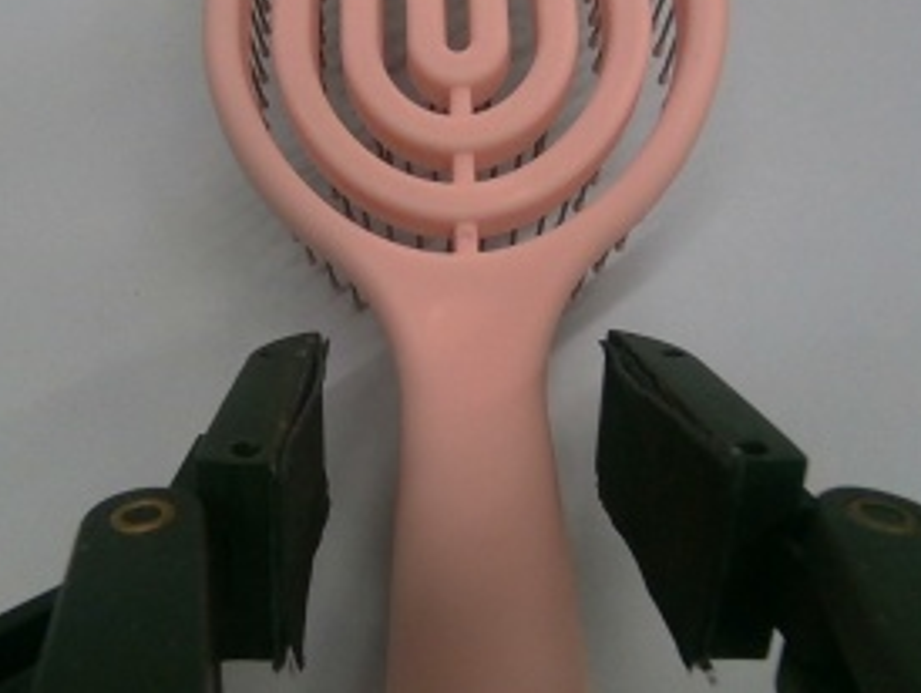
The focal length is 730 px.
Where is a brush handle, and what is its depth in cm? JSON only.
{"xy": [489, 674], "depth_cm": 8.4}
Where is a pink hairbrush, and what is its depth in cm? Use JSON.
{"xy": [438, 206], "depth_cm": 10.1}
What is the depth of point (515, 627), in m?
0.085
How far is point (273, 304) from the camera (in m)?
0.126
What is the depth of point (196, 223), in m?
0.130
